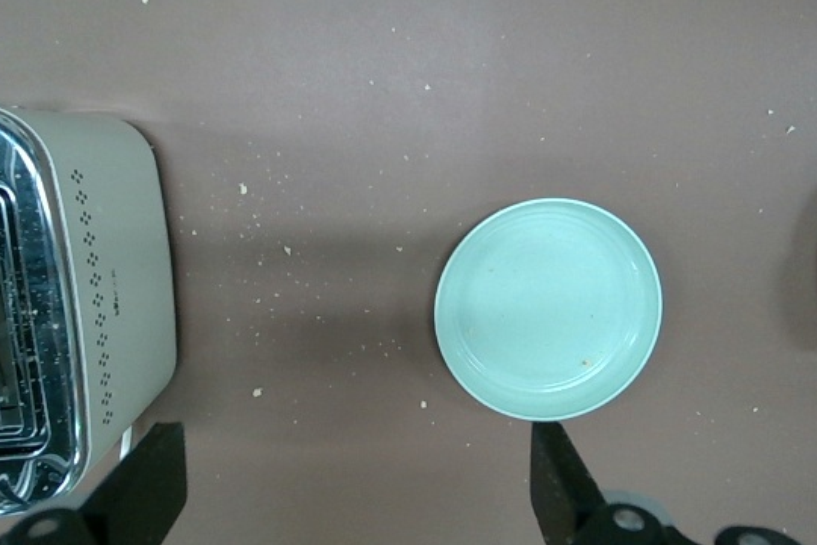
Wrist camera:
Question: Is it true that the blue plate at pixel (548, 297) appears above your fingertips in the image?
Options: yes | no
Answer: yes

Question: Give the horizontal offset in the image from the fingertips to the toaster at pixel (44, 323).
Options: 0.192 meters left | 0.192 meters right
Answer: 0.192 meters left

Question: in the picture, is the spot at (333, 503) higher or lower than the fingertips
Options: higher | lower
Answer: lower

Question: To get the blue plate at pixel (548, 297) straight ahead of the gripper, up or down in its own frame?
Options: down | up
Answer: down

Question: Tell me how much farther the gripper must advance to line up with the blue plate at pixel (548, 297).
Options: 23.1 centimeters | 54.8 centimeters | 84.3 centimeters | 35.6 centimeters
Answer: 35.6 centimeters

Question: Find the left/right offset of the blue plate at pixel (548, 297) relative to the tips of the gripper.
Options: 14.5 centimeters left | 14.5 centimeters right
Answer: 14.5 centimeters right

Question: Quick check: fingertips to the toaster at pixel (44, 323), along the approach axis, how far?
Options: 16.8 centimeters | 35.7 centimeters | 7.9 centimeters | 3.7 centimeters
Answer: 16.8 centimeters

